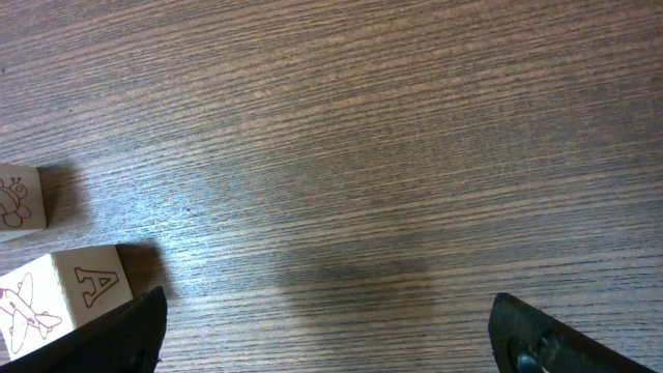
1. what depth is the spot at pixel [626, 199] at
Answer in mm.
114 millimeters
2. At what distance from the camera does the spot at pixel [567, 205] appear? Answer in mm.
117 millimeters
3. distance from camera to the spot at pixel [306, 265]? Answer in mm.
131 millimeters
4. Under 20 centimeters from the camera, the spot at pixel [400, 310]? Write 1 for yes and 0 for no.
1
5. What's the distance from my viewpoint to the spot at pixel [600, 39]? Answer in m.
0.118 meters
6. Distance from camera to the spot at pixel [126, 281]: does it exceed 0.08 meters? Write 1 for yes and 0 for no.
1
